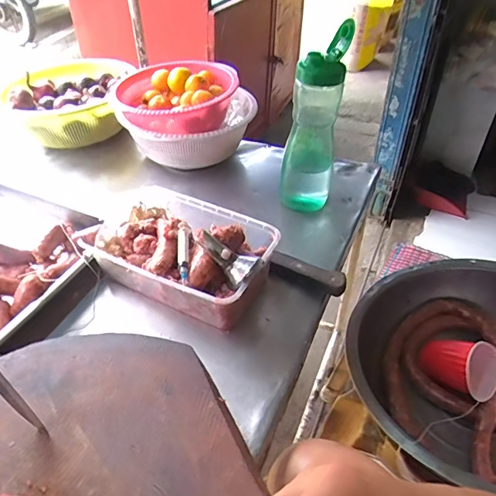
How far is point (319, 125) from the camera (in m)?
0.674
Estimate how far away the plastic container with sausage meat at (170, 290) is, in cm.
62.4
